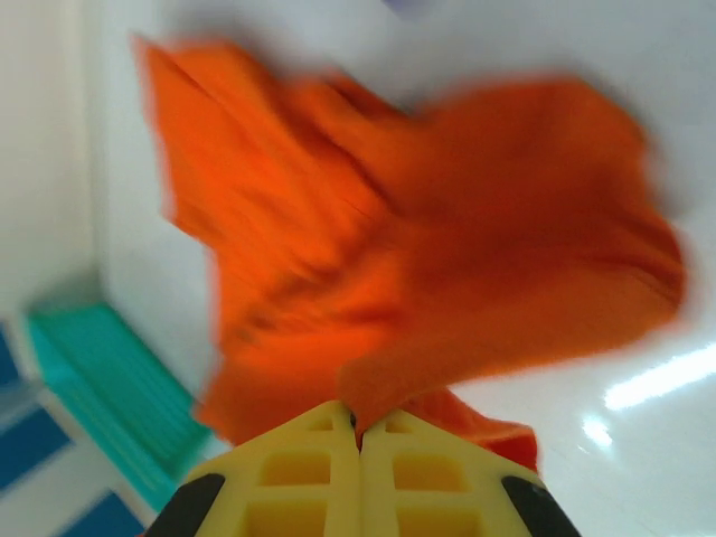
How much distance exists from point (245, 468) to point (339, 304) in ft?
0.849

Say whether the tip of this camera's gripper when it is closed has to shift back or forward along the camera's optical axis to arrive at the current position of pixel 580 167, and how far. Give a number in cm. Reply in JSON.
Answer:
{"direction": "forward", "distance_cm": 10.1}

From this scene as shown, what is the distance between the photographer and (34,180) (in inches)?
19.02

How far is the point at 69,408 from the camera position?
0.791 m

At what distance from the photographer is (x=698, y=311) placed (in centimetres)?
20.1

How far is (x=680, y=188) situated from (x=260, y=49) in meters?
0.246

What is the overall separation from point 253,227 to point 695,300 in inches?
11.27

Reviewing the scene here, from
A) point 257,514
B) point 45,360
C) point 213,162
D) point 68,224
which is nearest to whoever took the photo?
point 257,514

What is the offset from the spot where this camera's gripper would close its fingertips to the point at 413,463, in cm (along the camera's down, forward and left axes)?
(-0.2, -2.2, -0.8)

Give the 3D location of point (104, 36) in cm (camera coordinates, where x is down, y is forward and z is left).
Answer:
(-20.1, 37.6, 21.7)

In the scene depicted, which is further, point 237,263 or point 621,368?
point 237,263

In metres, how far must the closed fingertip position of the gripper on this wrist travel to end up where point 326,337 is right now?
0.270

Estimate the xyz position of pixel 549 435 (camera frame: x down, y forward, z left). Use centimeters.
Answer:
(11.0, 28.8, -12.8)

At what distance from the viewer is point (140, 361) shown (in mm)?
669

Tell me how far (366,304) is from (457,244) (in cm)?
9.1

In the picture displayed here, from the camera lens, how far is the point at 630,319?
188 mm

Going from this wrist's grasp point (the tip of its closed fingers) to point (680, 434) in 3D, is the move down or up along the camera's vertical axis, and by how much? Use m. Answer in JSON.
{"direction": "down", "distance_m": 0.056}

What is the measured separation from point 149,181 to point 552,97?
15.47 inches

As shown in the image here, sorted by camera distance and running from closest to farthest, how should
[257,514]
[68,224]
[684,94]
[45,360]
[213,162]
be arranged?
[257,514]
[684,94]
[213,162]
[68,224]
[45,360]

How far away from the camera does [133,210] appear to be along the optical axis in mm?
501

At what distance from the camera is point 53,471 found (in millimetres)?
765

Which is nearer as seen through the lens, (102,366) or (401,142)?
(401,142)

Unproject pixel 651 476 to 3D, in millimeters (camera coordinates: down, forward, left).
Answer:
(122, 257, -174)

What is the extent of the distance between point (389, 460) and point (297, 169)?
0.239m

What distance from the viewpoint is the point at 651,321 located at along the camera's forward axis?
0.635ft

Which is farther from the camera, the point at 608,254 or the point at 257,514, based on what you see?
the point at 608,254

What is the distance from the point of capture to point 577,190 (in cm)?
20.0
